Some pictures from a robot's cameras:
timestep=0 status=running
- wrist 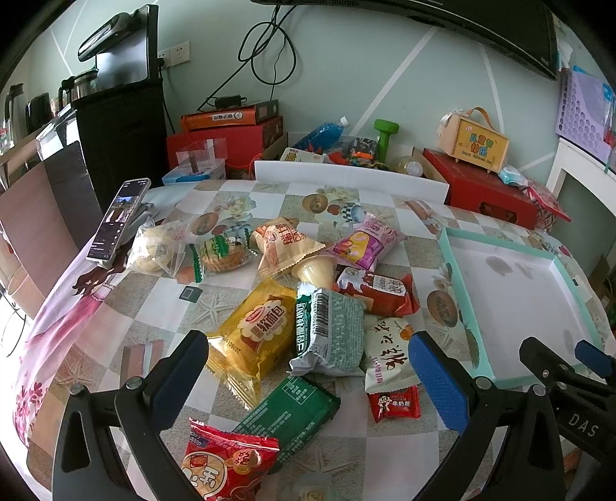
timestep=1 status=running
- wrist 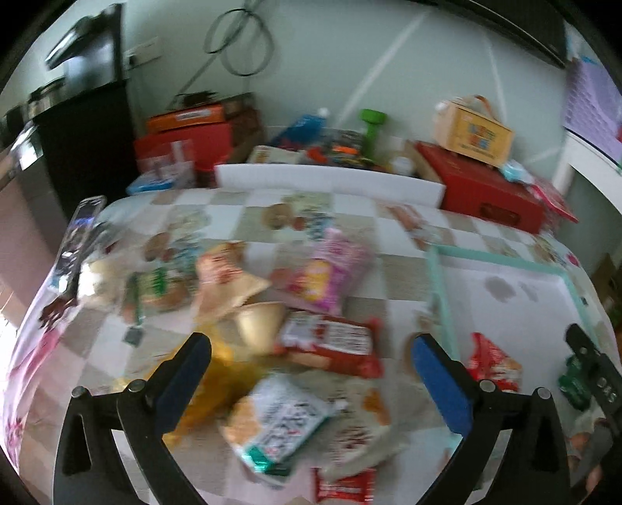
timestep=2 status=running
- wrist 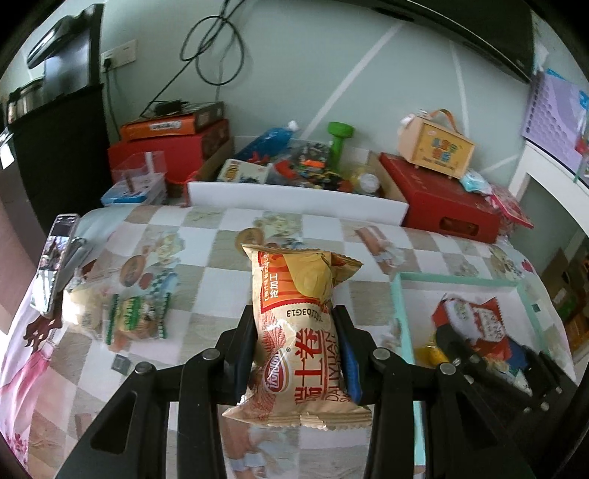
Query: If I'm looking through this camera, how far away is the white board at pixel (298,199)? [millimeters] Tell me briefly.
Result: Around 392 millimetres.
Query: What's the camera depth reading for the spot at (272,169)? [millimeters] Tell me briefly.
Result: Looks like 532 millimetres.
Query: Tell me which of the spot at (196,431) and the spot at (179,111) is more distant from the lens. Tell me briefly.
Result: The farther one is the spot at (179,111).
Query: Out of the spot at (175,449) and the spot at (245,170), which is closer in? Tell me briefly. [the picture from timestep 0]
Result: The spot at (175,449), I think.
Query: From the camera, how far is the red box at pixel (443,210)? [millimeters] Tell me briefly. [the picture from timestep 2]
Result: That's 447 millimetres.
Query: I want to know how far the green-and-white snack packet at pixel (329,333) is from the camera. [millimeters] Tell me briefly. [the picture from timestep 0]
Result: 164 millimetres.
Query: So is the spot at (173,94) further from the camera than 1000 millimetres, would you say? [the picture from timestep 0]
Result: no
